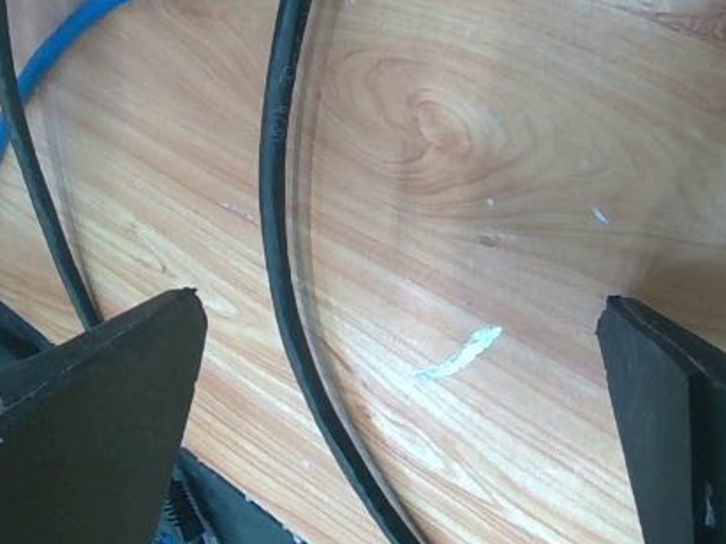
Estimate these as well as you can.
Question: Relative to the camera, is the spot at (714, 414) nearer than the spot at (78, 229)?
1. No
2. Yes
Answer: 2

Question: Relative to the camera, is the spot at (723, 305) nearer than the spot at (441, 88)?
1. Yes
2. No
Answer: 1

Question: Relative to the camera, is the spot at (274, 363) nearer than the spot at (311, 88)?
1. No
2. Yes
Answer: 1

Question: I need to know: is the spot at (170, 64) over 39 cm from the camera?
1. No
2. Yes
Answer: 1

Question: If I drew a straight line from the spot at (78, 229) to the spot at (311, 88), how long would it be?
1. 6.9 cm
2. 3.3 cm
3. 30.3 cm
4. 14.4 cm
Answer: 4

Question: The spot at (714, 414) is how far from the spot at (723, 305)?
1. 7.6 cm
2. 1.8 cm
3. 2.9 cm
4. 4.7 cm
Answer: 4

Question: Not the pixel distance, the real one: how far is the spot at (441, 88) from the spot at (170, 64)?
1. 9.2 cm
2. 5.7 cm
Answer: 1

